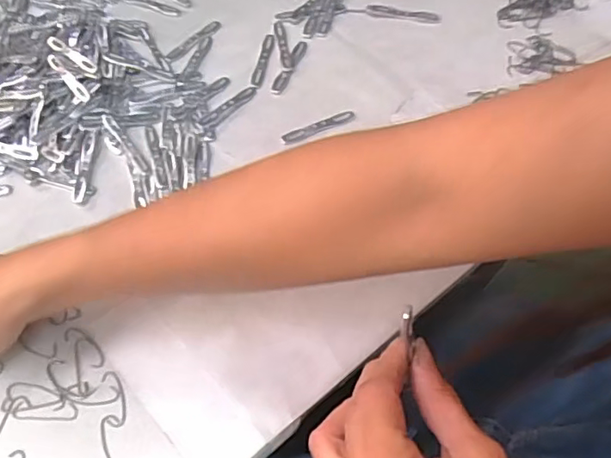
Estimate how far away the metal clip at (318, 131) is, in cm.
47.8
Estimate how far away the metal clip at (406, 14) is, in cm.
54.4
